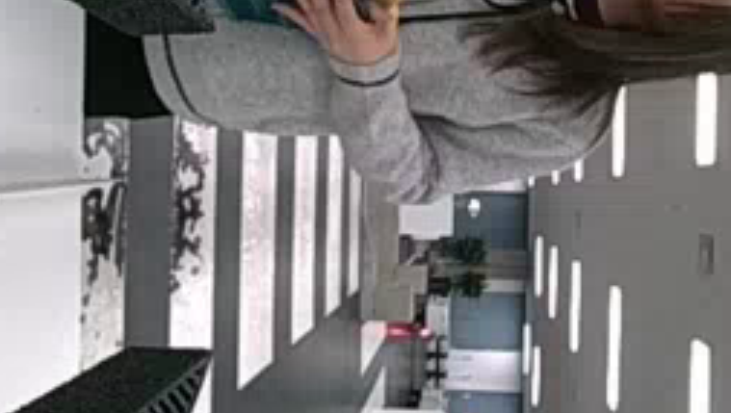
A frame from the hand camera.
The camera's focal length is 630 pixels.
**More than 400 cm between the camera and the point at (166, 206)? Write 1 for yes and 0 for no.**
0

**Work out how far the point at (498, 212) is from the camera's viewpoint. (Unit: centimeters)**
~1404 cm.

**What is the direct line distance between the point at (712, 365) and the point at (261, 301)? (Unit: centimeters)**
~278 cm.

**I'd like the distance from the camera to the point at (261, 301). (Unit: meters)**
~3.58 m.

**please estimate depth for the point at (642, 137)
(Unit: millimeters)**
~5409 mm.

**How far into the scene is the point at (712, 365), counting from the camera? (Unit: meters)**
~3.73 m.

